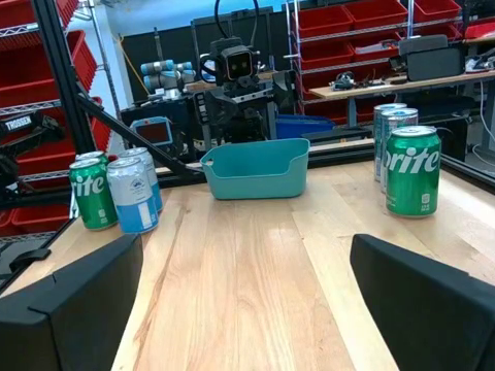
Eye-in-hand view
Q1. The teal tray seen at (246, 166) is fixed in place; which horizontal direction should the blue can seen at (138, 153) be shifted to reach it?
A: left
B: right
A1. B

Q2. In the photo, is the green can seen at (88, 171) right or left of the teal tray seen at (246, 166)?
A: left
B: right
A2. A

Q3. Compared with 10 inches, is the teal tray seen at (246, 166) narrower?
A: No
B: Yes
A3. B

